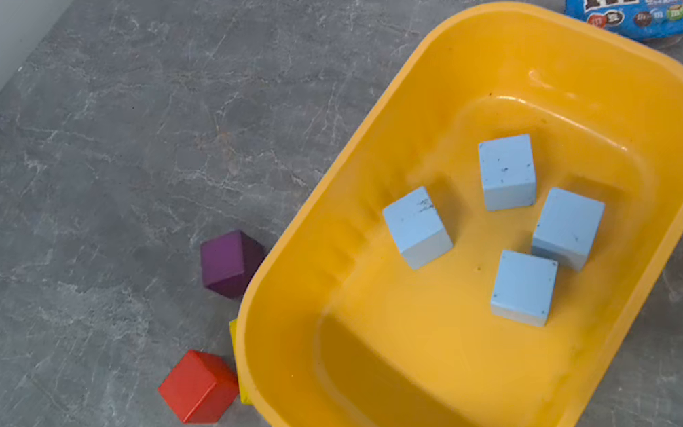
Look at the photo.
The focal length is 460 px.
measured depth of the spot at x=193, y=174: 0.383 metres.
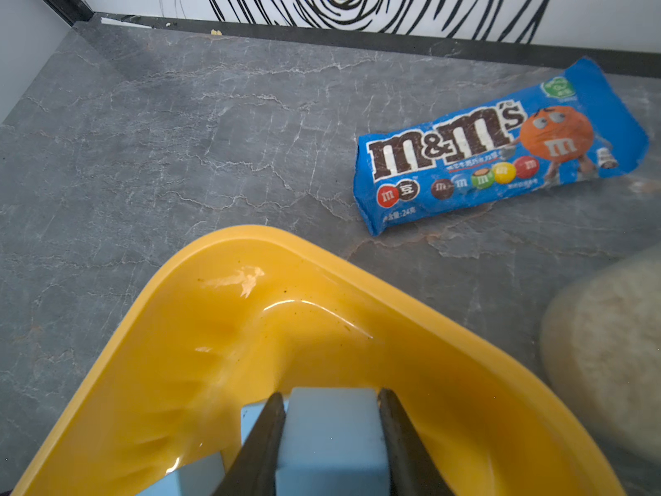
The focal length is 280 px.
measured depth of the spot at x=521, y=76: 0.165 metres.
